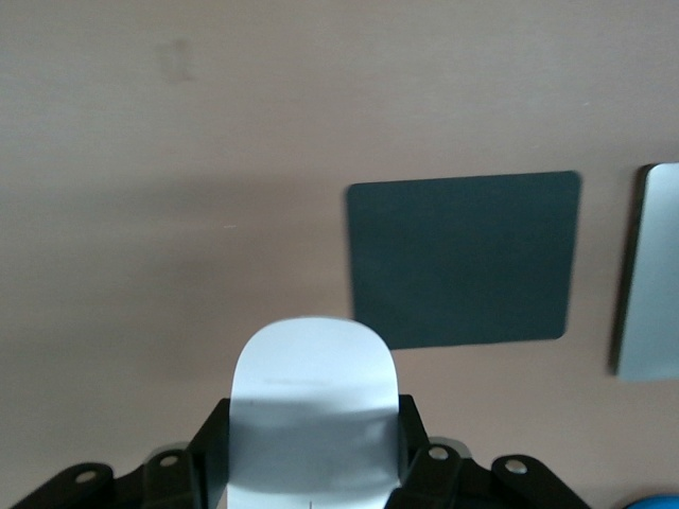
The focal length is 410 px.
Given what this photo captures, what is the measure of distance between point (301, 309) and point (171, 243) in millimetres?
131

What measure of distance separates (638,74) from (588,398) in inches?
12.10

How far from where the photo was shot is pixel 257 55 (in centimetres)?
31.9

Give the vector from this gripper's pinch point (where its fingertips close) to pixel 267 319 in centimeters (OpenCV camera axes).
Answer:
(-6.0, -0.5, 22.5)

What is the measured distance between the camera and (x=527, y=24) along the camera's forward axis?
31.5cm

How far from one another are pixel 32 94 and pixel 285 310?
0.271 meters

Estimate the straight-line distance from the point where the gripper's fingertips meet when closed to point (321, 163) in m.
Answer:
0.231

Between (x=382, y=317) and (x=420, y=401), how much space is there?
104mm

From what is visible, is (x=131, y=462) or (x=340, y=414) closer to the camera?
(x=340, y=414)

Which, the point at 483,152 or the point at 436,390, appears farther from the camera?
the point at 436,390

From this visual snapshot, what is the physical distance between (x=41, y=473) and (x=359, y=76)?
1.701ft

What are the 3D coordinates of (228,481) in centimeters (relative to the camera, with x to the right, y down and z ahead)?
(-4.0, 7.7, 14.2)

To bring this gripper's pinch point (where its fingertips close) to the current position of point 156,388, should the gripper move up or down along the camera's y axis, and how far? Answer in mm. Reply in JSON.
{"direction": "down", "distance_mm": 68}

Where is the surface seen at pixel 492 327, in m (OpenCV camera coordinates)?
(0.144, 0.065, 0.394)

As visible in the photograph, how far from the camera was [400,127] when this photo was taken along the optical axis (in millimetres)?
338

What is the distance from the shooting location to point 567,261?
0.375 m

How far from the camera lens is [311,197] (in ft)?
1.163

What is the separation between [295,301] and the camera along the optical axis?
38.4 cm

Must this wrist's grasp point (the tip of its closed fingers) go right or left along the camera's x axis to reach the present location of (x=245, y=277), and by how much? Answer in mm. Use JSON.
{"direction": "left", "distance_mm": 78}

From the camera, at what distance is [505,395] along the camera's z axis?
1.372 feet

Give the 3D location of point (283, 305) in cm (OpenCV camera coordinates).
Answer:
(-5.5, 4.4, 38.4)

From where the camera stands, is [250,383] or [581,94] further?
[581,94]

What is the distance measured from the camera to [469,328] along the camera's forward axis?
39.4cm

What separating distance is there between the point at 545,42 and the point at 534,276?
7.70 inches

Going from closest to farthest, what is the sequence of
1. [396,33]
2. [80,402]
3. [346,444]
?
[346,444]
[396,33]
[80,402]

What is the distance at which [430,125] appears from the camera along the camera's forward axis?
0.338 metres

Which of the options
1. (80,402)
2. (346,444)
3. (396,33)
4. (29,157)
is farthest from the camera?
(80,402)
